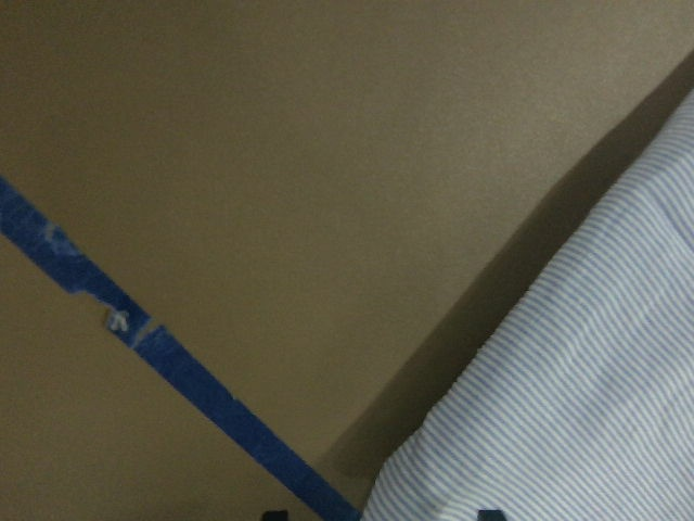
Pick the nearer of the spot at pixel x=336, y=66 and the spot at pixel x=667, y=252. The spot at pixel x=336, y=66
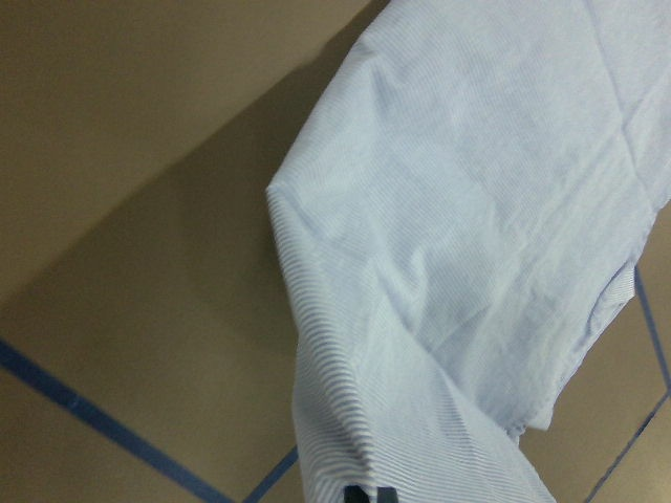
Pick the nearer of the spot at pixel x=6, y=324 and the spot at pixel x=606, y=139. The spot at pixel x=6, y=324
